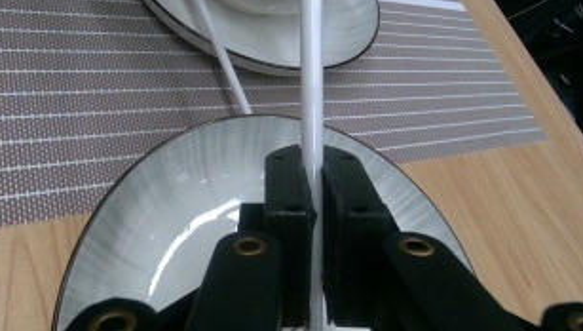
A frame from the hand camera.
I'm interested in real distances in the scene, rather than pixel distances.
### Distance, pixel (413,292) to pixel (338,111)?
8.9 inches

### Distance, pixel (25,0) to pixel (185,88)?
3.7 inches

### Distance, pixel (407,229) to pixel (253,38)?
5.8 inches

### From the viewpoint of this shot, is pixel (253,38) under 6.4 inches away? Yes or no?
no

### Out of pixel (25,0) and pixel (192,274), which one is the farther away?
pixel (25,0)

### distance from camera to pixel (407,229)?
8.4 inches

